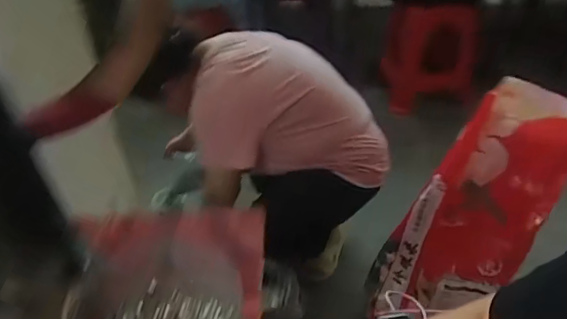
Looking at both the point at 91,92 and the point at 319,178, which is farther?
the point at 319,178

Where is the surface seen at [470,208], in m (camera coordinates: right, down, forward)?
(0.419, 0.110, 1.055)

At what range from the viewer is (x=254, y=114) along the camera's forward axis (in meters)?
1.313

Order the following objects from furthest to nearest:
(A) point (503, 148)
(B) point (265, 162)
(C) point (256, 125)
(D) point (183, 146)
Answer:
(D) point (183, 146) > (C) point (256, 125) > (B) point (265, 162) > (A) point (503, 148)

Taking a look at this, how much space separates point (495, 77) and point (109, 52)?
8.128ft

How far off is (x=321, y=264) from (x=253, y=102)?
0.539m

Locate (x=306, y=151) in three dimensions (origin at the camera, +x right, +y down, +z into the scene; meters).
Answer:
(0.056, -0.019, 1.171)

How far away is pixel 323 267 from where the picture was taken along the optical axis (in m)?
1.438

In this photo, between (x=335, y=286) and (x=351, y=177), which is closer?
(x=351, y=177)

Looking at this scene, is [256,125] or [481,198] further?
[256,125]

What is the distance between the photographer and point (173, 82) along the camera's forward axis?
1.299 meters

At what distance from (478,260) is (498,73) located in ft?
5.788

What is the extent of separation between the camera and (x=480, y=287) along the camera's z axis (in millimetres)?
1112

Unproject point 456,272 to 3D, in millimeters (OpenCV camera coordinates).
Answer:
(414, 269, 1114)

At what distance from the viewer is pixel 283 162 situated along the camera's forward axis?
117.3 centimetres

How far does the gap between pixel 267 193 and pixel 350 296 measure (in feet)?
1.594

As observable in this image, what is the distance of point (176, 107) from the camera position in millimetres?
1390

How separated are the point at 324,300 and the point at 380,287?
0.275m

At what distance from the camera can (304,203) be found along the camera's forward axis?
3.926 ft

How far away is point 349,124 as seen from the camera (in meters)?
1.221

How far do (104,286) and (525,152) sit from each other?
2.821 ft

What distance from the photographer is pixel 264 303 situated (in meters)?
1.099

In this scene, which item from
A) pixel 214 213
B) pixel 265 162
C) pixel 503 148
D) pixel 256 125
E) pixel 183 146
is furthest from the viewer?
pixel 183 146
